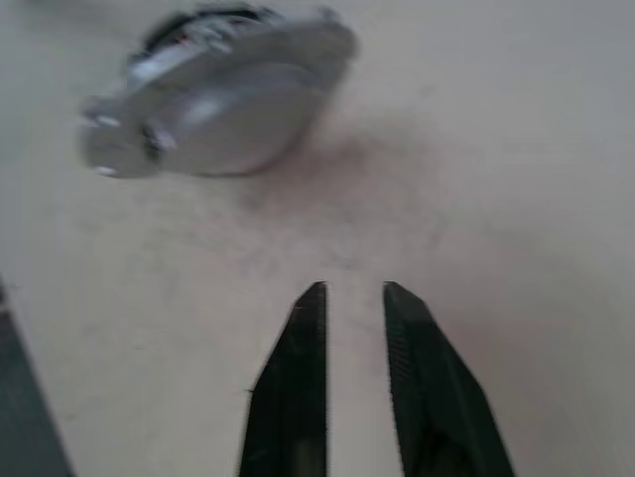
What depth does the camera see pixel (x=404, y=220) at (inches)? Return JSON.
=> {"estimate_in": 7.4}
I need the actual distance from pixel (x=487, y=409) to pixel (x=217, y=53), not the on-screen one. Give it in inches. Return JSON.
=> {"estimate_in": 4.6}
Is the distance from the camera to pixel (x=376, y=171) smaller than the distance from the camera to pixel (x=487, y=409)? Return JSON.
=> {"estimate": false}
Measure how far pixel (x=328, y=158) and pixel (x=203, y=236) are from each other. Give it in inches. Return JSON.
=> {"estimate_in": 3.0}
